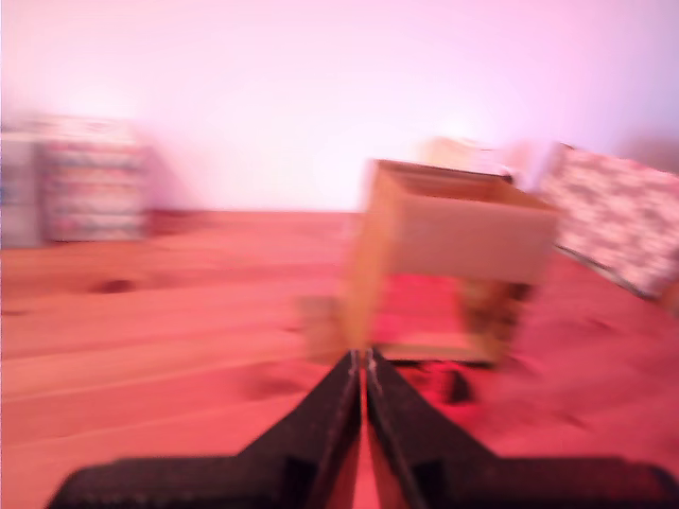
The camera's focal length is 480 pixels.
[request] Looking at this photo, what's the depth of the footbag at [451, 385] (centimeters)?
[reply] 41.4 centimeters
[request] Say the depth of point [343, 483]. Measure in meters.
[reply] 0.089 meters
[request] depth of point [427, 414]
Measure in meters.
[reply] 0.091 meters
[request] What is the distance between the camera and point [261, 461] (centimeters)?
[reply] 5.5 centimeters
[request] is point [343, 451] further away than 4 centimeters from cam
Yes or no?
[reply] yes
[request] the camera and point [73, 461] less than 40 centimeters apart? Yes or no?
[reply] yes
